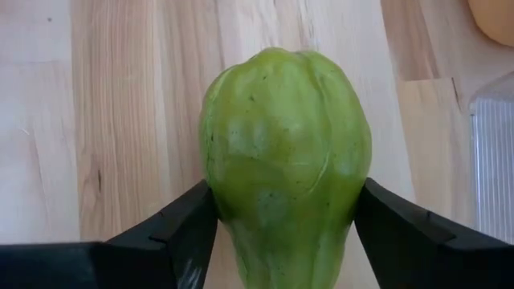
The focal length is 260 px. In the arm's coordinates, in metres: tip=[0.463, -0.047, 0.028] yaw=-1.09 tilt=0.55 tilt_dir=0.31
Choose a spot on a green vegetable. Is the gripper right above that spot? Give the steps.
Green vegetable: at (285, 152)
Where the gripper would land: (285, 192)
Offset right in the picture ≈ -0.006 m
Offset up in the picture ≈ 0.011 m
Picture right, in the arm's axes = (cos(yaw), sin(yaw)) = (cos(-1.09), sin(-1.09)) = (0.462, -0.887)
Picture up, in the arm's axes = (-sin(yaw), cos(yaw)) = (0.887, 0.462)
Move = offset right · picture right + offset up · picture up = -0.006 · (0.462, -0.887) + 0.011 · (0.887, 0.462) = (0.007, 0.010) m
Goal = tip + move = (0.463, -0.047) + (0.007, 0.010) = (0.470, -0.037) m
Distance to move = √(0.007² + 0.010²) = 0.012 m
Lined up (within 0.02 m)? 0.012 < 0.02, so yes
